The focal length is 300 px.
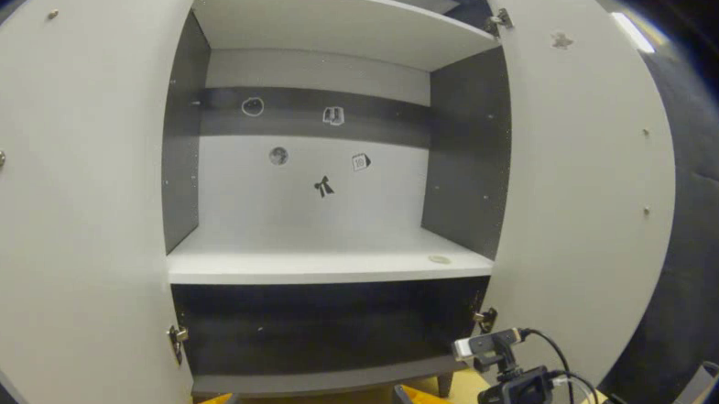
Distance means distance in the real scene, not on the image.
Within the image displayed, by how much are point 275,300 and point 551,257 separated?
1.673 ft

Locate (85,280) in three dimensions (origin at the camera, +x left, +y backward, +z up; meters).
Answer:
(0.178, -0.122, -0.050)

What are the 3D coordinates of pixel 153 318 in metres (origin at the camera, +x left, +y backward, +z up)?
(0.210, -0.222, -0.130)

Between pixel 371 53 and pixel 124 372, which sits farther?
pixel 371 53

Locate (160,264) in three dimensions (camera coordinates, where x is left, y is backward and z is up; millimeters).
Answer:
(221, -265, -72)

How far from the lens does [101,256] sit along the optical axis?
0.147 m

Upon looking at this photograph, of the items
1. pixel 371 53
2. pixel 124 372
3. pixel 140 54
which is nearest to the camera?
pixel 124 372

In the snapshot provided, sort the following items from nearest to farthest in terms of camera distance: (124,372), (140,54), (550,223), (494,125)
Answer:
(124,372) < (140,54) < (550,223) < (494,125)

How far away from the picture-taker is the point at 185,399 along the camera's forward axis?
0.246 metres

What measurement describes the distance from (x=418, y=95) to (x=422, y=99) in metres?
0.015

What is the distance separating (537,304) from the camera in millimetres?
325

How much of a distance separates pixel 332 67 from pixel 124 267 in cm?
56.9

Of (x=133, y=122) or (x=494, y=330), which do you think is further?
(x=494, y=330)

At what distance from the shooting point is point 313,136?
0.571 m

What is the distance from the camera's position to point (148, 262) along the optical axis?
23.3 cm

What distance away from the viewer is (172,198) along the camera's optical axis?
0.348 metres

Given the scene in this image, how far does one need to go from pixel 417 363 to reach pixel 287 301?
0.300 metres

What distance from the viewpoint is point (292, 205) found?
0.570 metres

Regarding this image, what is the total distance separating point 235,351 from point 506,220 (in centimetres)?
48.6

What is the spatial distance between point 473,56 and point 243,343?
757mm

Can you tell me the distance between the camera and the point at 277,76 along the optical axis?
1.746ft

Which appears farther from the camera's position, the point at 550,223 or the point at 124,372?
the point at 550,223

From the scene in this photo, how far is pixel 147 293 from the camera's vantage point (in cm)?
22.2
